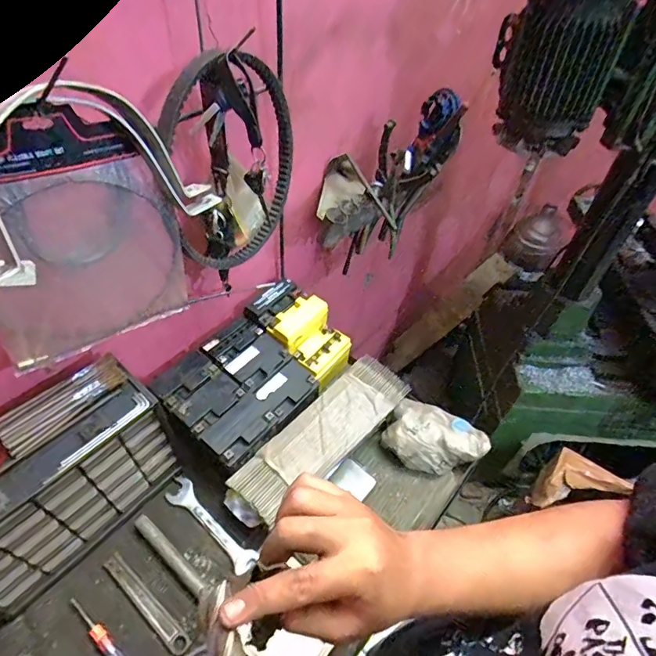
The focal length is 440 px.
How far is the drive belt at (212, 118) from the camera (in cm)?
60.0
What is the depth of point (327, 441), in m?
0.722
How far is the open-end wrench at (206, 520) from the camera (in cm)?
69.6
